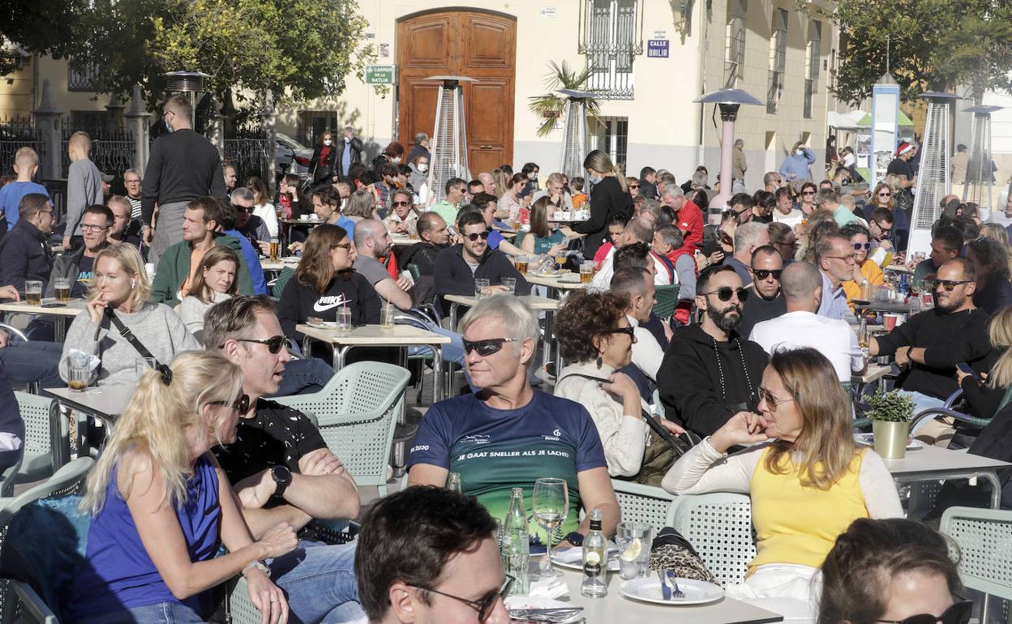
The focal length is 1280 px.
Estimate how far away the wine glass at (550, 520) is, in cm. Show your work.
Edges: (550, 477), (550, 576)
Actual size ≈ 29.7 cm
Size in the image = 576 - 477 = 99 px
Distance from the camera = focal length · actual size / size in the image = 1280 · 29.7 / 99 = 384.0 cm
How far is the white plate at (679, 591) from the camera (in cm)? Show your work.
Edges: (619, 585), (723, 598)
Actual size ≈ 28.8 cm
Size in the image = √((723 - 619)² + (598 - 585)²) = 105 px
Distance from the camera = focal length · actual size / size in the image = 1280 · 28.8 / 105 = 351.1 cm
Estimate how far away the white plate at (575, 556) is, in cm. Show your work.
Edges: (551, 561), (618, 556)
Actual size ≈ 19.7 cm
Size in the image = √((618 - 551)² + (561 - 556)²) = 67 px
Distance from the camera = focal length · actual size / size in the image = 1280 · 19.7 / 67 = 376.4 cm
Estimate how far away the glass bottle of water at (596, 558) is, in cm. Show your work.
Edges: (595, 508), (594, 597)
Actual size ≈ 24.6 cm
Size in the image = √((595 - 594)² + (597 - 508)²) = 89 px
Distance from the camera = focal length · actual size / size in the image = 1280 · 24.6 / 89 = 353.8 cm
